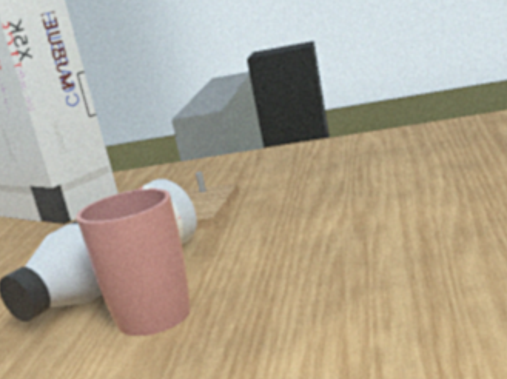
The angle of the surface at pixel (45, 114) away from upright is 0 degrees.
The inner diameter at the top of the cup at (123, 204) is 5 cm.
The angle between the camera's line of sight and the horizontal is 17 degrees.
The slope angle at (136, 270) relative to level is 87 degrees.
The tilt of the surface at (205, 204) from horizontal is 0 degrees.
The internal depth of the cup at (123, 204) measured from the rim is 6 cm.
